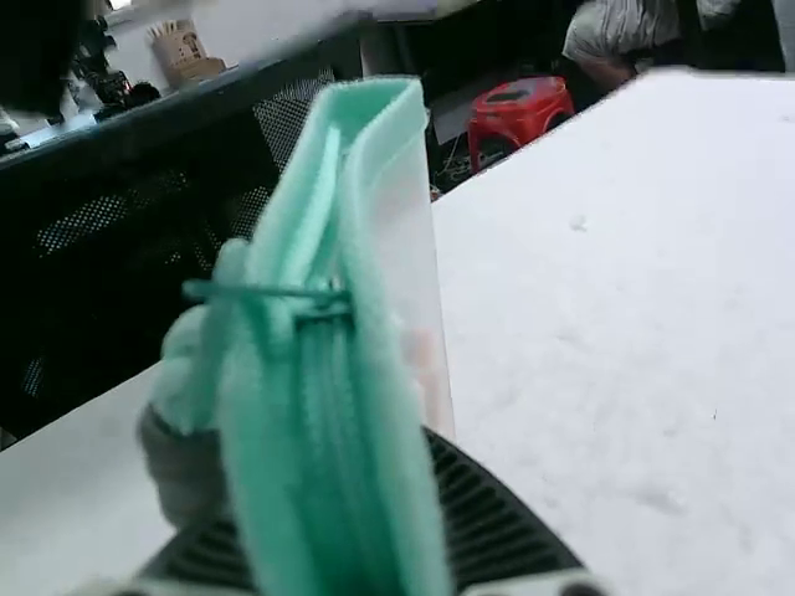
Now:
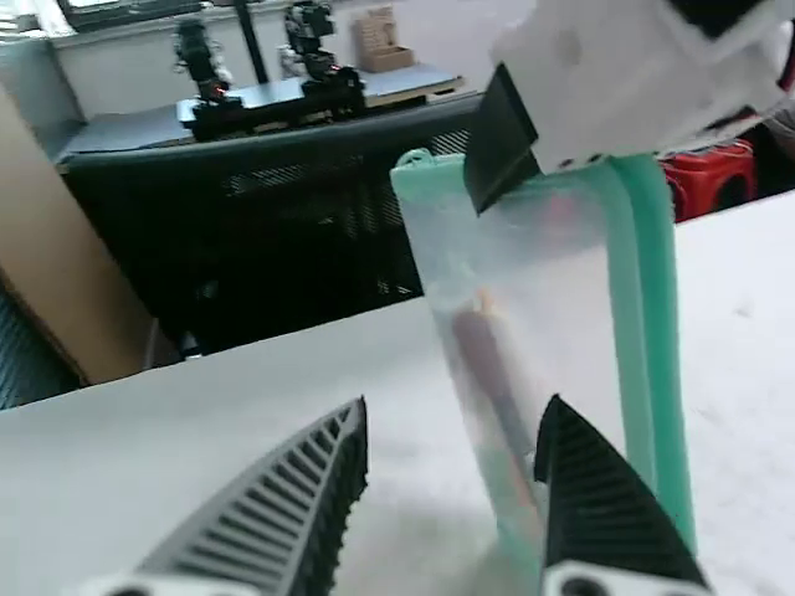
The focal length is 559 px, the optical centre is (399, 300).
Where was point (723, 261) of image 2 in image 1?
[551, 183]
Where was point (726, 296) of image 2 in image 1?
[560, 215]
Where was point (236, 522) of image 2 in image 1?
on the gripper
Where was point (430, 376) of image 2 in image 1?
hidden
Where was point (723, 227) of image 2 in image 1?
[545, 152]
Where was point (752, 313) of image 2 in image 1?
[587, 225]
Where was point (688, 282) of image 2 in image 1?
[523, 212]
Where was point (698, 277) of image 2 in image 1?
[531, 204]
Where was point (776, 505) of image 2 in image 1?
[652, 410]
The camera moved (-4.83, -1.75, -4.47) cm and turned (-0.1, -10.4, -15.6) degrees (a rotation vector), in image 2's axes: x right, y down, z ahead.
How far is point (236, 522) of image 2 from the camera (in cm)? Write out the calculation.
In image 1: it moves with the camera, so can't triangulate
Depth by eye ≈ 9.1 cm
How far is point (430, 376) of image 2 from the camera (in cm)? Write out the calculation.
In image 1: hidden, so can't triangulate
Depth by eye ≈ 45.3 cm
